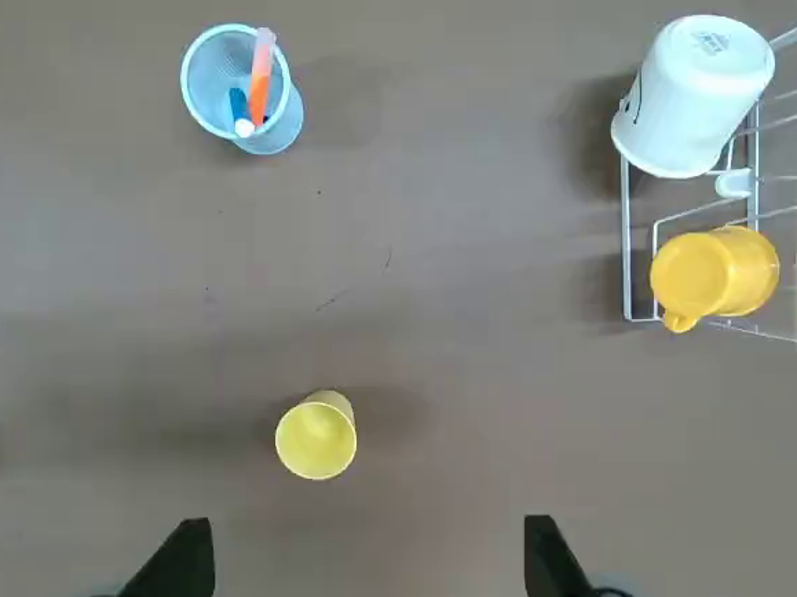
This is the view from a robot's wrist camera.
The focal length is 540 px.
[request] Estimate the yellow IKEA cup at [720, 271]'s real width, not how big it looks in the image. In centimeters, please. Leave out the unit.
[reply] 6.8
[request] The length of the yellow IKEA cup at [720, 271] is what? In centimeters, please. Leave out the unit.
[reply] 9.7
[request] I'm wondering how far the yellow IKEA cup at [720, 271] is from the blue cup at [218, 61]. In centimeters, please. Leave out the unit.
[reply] 44.4
